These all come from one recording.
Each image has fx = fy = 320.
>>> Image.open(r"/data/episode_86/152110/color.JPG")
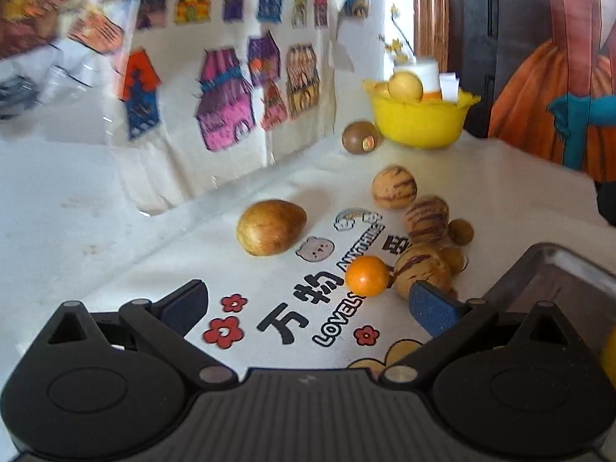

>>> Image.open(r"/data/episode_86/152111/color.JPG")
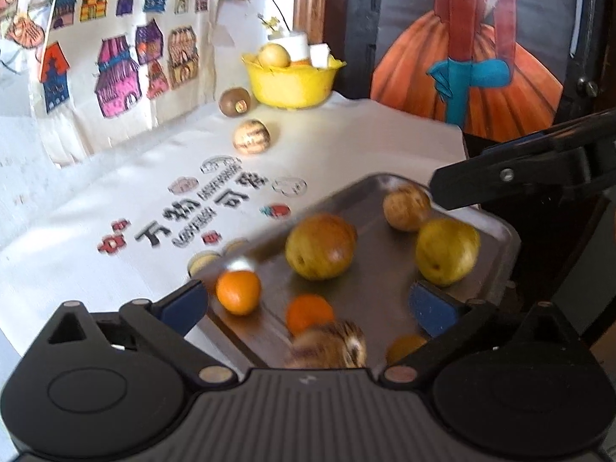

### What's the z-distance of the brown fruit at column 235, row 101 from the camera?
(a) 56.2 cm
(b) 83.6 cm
a

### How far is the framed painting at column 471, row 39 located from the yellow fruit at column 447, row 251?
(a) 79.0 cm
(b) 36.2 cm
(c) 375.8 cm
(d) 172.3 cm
a

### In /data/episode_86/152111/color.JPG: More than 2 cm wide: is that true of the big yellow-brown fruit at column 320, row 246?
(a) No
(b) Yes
b

